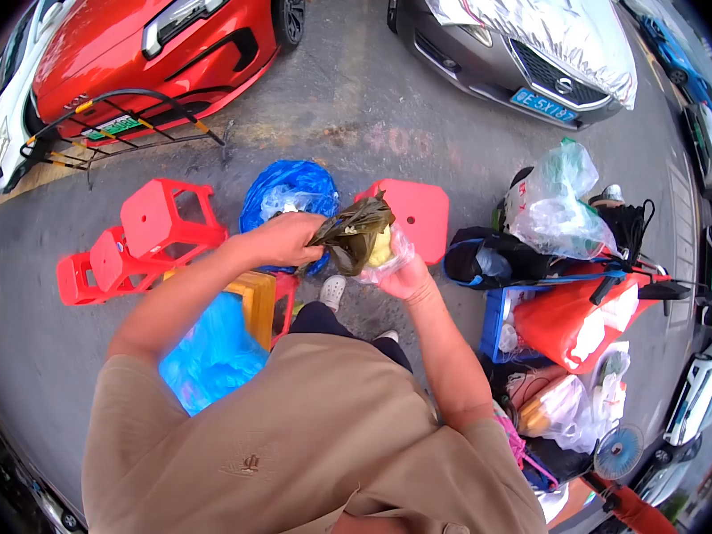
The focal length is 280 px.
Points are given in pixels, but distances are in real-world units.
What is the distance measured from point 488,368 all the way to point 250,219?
1408 millimetres

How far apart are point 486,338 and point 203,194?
5.463 ft

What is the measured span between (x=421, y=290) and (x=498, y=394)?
2.568 feet

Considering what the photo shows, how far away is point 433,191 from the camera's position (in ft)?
3.26

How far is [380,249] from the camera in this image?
0.42 metres

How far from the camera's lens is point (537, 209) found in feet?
2.12

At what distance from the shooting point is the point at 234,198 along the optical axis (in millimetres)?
1425

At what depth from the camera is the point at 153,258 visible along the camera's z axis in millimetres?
1090

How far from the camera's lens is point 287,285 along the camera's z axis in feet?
4.21

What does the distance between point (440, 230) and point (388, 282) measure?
61.2cm

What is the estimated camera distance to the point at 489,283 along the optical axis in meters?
0.96

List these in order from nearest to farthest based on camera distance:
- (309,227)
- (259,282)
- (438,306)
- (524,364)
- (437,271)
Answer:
(309,227) → (438,306) → (259,282) → (524,364) → (437,271)

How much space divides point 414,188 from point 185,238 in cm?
104.4

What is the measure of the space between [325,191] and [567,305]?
118.3 centimetres

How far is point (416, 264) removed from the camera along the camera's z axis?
448mm

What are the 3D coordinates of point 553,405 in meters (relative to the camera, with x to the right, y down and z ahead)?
(0.781, 0.538, 0.766)

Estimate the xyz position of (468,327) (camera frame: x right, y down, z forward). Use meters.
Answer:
(0.678, 0.361, 1.524)

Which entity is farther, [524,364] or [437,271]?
[437,271]

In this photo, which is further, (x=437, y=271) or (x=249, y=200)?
(x=437, y=271)

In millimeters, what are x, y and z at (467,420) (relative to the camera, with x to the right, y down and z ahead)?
(185, 253, 376)

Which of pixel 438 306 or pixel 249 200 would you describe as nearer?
pixel 438 306

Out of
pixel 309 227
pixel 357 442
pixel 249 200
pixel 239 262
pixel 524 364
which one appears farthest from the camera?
pixel 249 200

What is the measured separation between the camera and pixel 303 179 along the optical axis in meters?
1.31
